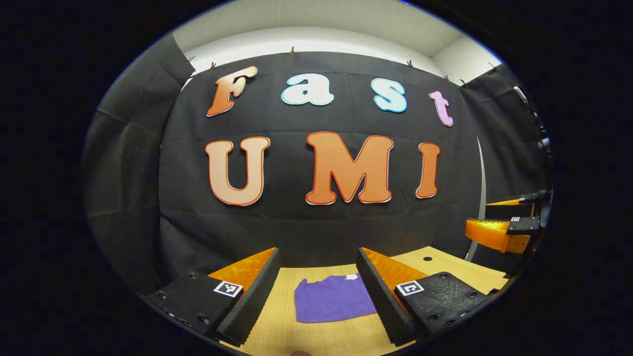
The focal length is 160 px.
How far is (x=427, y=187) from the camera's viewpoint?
0.699 m

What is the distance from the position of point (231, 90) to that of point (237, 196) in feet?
2.116

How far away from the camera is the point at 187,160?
61.0 cm

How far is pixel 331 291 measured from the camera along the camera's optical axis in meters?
0.503

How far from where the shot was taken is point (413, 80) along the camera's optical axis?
0.655 meters

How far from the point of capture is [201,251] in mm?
624

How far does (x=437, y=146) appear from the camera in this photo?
2.263 ft

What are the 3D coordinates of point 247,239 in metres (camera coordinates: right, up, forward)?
(-0.327, -0.309, 0.648)

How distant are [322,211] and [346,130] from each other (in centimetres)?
41.3

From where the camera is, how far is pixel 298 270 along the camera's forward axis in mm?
677

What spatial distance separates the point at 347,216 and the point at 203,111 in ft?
3.240

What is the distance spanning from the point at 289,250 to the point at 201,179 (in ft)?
1.896

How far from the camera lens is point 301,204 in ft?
2.145

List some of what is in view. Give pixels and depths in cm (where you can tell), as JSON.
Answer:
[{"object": "wooden table", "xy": [301, 335]}, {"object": "purple garment", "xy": [334, 299], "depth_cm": 44.0}]

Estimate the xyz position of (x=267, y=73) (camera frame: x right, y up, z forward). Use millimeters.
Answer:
(-264, 666, 635)
